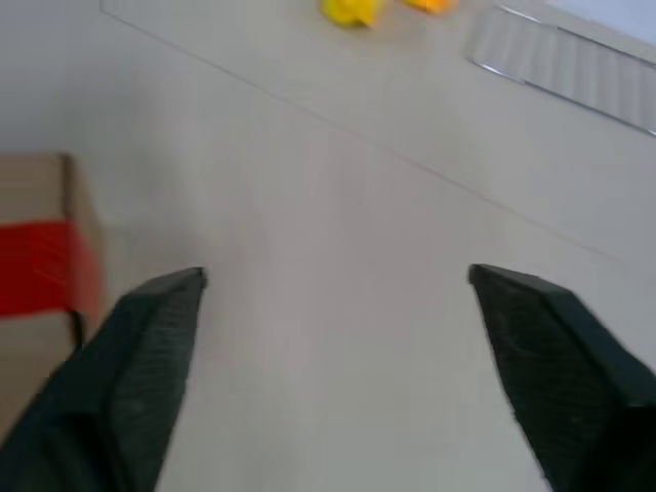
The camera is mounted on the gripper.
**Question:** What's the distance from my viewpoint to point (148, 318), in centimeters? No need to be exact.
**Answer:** Somewhere near 7 cm.

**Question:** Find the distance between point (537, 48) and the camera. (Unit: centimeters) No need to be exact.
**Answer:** About 48 cm from the camera.

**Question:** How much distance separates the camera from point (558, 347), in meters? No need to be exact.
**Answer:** 0.07 m.

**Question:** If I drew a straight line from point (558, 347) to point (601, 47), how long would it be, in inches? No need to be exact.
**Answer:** About 23 in, straight-line.

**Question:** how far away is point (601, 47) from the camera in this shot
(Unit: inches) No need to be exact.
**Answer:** Looks like 20 in.

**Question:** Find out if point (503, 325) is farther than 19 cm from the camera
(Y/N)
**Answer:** N

